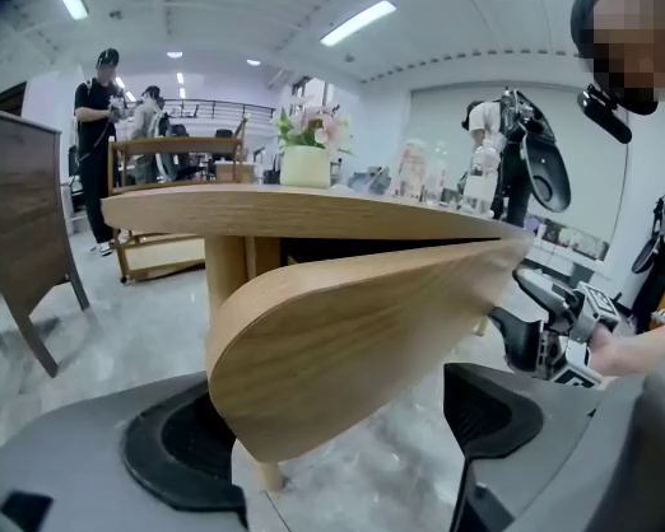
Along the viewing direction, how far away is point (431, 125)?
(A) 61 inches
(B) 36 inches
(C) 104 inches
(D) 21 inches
(C) 104 inches

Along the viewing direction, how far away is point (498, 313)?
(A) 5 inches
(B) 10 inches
(B) 10 inches

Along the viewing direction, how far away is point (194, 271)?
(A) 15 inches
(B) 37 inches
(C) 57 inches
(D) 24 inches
(B) 37 inches

